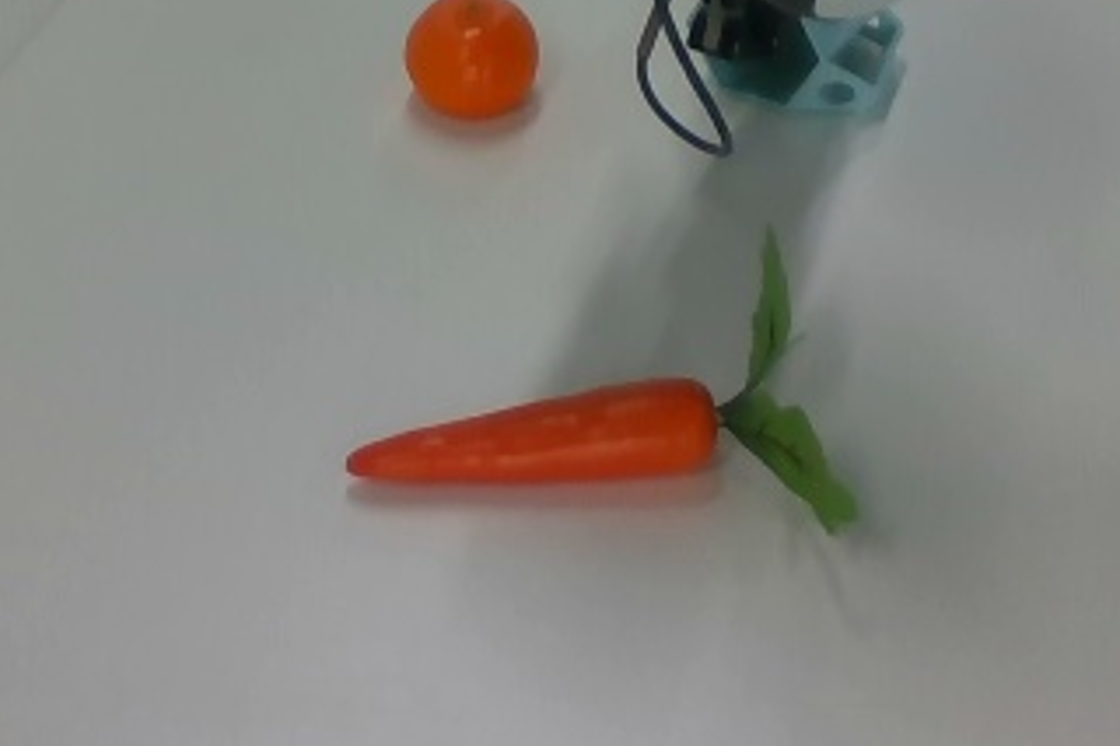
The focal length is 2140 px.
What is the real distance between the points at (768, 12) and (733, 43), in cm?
5.3
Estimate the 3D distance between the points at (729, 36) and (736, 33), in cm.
0.5
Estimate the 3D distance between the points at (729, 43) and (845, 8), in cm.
23.1
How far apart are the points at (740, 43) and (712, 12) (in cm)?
2.4
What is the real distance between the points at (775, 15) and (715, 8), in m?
0.062
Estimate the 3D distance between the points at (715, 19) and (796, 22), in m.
0.093
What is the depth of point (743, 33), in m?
1.130
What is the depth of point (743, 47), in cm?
113.4
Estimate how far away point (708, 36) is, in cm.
112.8
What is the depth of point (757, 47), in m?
1.149
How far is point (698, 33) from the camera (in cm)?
113.2
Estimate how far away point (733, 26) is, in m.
1.133
